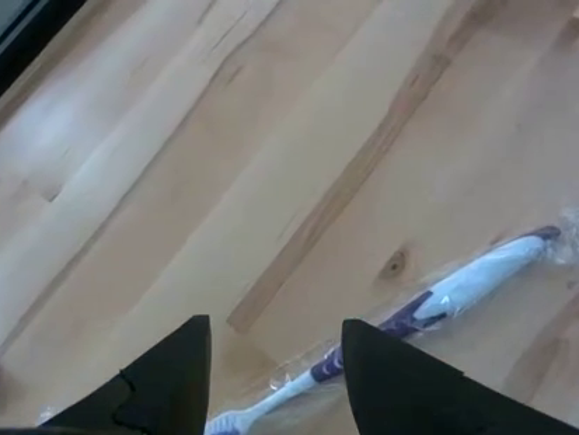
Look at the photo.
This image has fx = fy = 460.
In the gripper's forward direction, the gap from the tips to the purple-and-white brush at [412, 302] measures 7 cm.
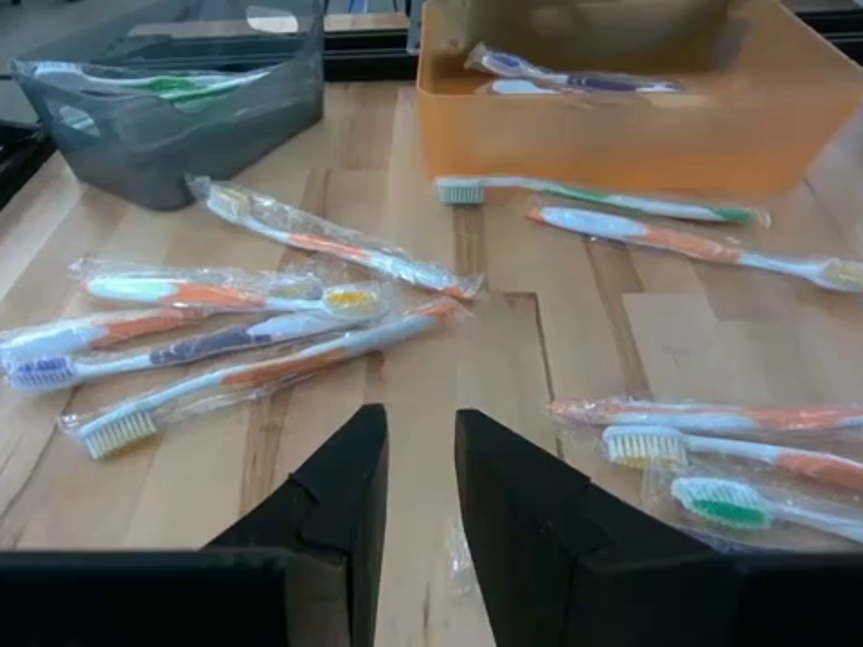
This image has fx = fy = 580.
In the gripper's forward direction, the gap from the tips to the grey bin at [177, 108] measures 30 cm.
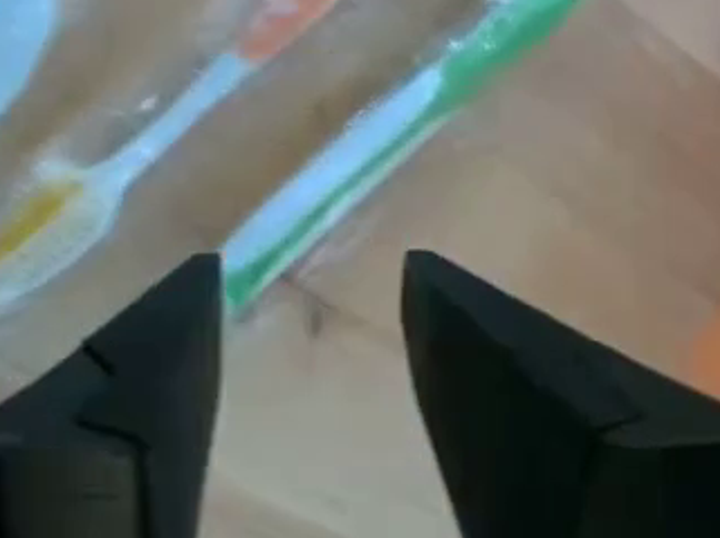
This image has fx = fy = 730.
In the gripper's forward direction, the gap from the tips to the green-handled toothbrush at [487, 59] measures 6 cm.
